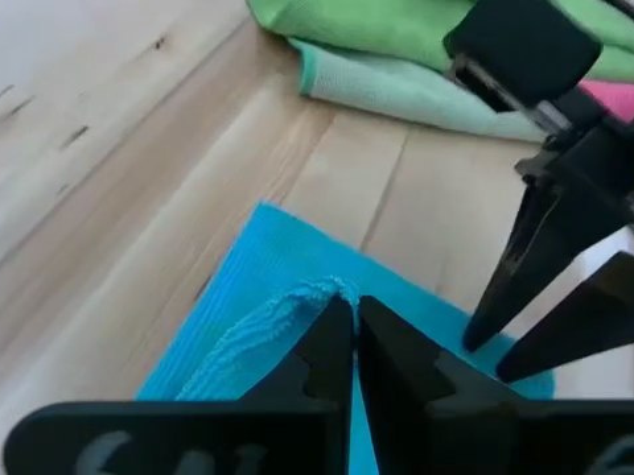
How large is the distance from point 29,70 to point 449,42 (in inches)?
7.40

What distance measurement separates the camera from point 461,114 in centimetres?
27.3

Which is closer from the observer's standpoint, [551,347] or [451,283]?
[551,347]

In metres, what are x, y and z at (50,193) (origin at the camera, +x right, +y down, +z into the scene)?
(-0.109, -0.018, 0.173)

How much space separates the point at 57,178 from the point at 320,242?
0.12 m

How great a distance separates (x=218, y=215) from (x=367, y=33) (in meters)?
0.15

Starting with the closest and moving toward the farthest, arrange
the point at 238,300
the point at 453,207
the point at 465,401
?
1. the point at 465,401
2. the point at 238,300
3. the point at 453,207

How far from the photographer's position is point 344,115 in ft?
0.84

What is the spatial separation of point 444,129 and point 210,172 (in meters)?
0.16

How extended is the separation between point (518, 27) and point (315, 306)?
124 mm

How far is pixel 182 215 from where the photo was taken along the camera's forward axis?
18.8cm

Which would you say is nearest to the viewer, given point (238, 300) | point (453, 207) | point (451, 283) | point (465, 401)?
point (465, 401)

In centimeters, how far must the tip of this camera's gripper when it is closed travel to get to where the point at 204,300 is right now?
7.8

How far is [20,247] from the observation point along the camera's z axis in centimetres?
15.8

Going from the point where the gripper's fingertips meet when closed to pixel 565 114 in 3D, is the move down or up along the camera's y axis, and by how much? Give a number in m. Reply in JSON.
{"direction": "up", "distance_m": 0.062}

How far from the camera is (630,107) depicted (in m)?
0.28

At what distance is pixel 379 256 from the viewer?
214mm

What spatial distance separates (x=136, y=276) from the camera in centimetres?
16.8

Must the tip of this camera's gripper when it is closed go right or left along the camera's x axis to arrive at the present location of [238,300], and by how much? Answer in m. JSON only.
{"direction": "left", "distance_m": 0.041}

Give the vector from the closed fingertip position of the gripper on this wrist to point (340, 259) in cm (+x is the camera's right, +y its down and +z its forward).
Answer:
(0.2, -1.0, 9.0)

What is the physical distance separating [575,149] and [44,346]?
0.19 metres

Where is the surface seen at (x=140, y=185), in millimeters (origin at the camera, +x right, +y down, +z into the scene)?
(-78, -23, 188)

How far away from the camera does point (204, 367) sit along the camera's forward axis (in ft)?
0.50

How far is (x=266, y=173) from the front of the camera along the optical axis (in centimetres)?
21.5

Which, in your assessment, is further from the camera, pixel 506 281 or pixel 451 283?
pixel 451 283

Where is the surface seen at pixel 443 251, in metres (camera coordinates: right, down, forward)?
(0.067, 0.007, 0.230)

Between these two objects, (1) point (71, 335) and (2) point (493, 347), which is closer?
(1) point (71, 335)
